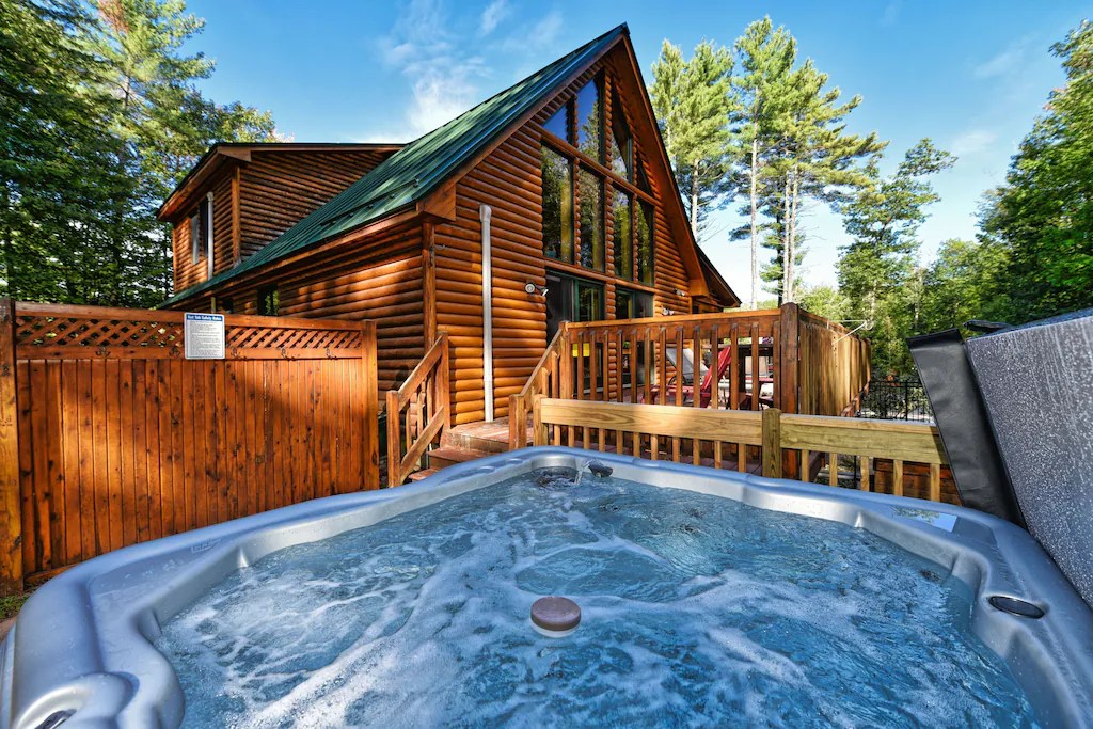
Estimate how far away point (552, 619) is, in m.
1.470
